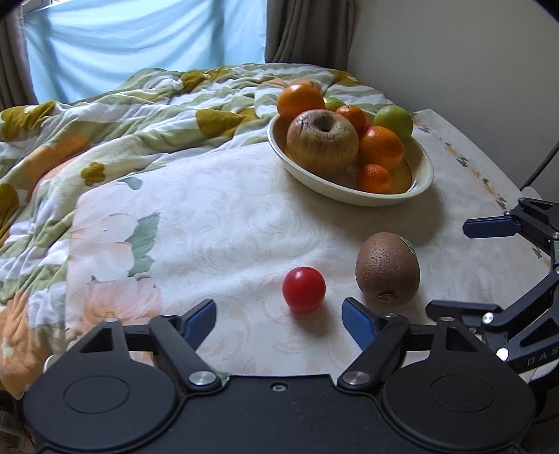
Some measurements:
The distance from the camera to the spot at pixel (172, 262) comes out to 0.199 m.
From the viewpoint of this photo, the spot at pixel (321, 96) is 0.259 m away.
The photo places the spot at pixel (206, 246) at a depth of 0.211 m.
